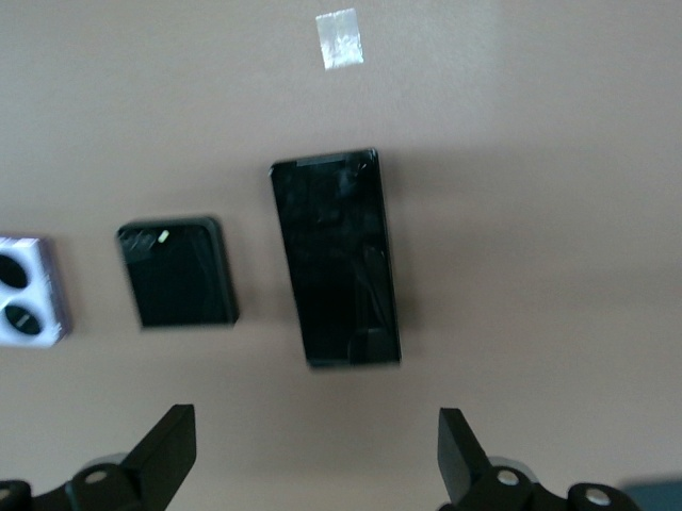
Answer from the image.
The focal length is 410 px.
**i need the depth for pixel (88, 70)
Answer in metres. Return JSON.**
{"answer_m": 0.265}

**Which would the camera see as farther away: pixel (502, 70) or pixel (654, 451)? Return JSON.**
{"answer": "pixel (654, 451)"}

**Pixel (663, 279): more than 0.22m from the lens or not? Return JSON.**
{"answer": true}

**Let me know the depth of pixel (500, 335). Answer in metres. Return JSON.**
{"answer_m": 0.307}

